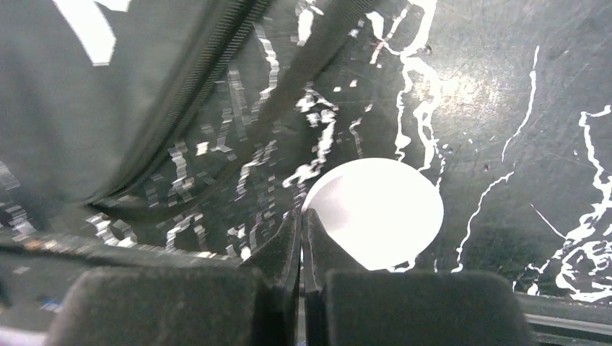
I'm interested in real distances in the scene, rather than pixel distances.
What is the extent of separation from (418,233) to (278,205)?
87 mm

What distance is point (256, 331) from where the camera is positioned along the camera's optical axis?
38 millimetres

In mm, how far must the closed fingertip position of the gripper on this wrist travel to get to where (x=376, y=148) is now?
55

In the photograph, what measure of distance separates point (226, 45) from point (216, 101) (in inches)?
1.25

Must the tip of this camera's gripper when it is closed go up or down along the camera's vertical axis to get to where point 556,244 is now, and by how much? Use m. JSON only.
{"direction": "down", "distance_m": 0.019}

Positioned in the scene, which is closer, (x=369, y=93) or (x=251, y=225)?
(x=369, y=93)

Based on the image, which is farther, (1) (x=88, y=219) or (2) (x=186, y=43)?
(1) (x=88, y=219)

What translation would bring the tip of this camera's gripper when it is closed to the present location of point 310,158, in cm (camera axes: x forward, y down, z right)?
(2.7, -3.0, 0.4)

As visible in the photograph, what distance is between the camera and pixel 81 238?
0.858 ft

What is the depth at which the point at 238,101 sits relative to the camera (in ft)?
0.546

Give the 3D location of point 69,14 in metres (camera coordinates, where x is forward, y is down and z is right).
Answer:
(0.145, -0.076, -0.111)

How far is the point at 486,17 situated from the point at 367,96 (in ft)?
0.190

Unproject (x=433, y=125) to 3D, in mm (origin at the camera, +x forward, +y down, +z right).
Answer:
(155, -25, 63)

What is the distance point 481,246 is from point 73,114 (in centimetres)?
24.4

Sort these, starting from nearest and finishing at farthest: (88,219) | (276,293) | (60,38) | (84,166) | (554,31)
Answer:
1. (276,293)
2. (554,31)
3. (60,38)
4. (84,166)
5. (88,219)

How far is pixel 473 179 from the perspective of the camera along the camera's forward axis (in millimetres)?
165

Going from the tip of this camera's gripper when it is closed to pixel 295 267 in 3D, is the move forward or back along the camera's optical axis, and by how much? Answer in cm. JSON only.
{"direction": "back", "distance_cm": 6.8}

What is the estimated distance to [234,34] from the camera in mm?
147

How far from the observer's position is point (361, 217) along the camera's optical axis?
0.146 metres

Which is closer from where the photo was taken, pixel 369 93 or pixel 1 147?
pixel 369 93

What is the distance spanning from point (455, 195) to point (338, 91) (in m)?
0.087

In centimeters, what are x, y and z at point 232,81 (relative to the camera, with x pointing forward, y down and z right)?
(16.1, -4.9, -3.8)

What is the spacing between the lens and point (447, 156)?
0.161m

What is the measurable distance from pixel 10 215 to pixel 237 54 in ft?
0.810

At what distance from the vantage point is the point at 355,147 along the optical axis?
16.8 centimetres

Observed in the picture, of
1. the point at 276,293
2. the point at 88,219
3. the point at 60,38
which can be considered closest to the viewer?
the point at 276,293

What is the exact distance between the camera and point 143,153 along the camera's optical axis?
17.4 centimetres
